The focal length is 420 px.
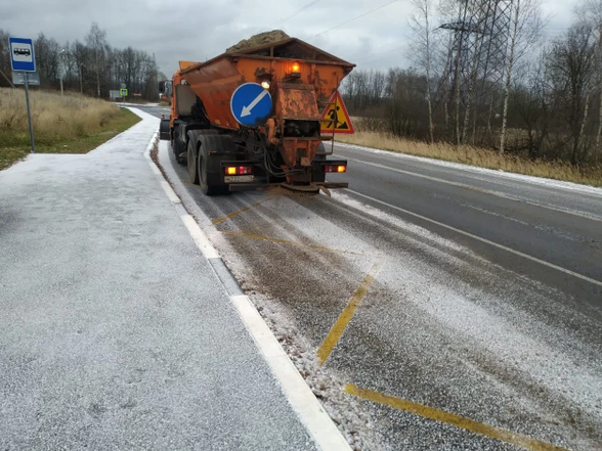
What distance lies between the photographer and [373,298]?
4.17 m

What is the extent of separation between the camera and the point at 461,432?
8.01 ft

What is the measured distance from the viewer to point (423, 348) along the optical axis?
3.32m

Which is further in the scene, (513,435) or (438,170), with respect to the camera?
(438,170)

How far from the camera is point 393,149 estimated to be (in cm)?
2160

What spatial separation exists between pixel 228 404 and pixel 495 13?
26221 mm

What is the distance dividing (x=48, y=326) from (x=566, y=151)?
20.7 meters

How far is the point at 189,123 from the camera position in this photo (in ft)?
38.5

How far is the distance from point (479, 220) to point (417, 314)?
427 centimetres

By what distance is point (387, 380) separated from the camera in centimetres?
289

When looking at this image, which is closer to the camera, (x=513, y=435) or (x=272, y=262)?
(x=513, y=435)

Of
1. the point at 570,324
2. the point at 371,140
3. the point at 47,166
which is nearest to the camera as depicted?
the point at 570,324

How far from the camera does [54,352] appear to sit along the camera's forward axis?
2923mm

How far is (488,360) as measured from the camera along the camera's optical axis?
3.20 m

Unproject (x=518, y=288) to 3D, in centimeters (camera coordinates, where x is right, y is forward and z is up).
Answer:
(237, 457, -69)

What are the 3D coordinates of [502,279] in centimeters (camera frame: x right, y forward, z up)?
(231, 481, -62)

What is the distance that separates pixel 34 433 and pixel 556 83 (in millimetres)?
22036

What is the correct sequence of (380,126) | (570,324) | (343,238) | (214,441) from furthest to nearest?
(380,126) > (343,238) > (570,324) > (214,441)

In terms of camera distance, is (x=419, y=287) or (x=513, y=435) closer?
(x=513, y=435)

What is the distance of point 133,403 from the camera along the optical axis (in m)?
2.48

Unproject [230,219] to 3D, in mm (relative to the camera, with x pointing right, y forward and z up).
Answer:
(-1136, 6812, 101)

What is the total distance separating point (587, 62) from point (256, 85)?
1685 centimetres

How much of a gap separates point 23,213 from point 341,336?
18.4ft
